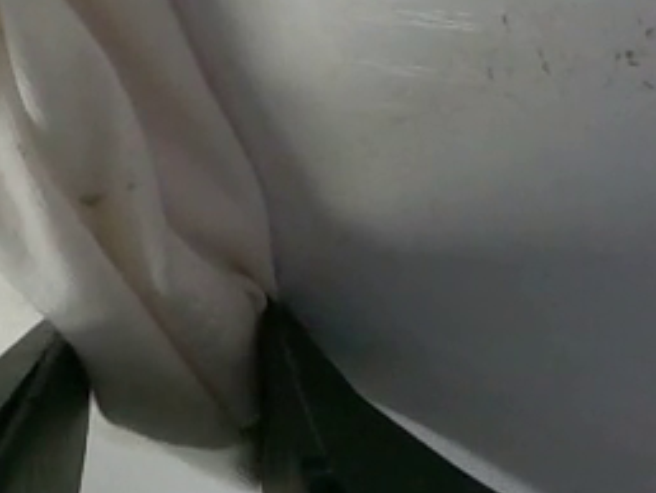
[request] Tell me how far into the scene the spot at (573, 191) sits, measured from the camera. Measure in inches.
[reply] It's about 3.8 in away.
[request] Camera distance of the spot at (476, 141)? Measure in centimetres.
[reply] 10.0 cm, roughly.
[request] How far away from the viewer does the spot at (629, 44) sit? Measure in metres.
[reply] About 0.082 m from the camera.
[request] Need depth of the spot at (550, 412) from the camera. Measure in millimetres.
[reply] The spot at (550, 412) sits about 121 mm away.
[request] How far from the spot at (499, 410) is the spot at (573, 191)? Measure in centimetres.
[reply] I get 4.0 cm.
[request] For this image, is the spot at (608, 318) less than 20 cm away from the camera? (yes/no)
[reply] Yes
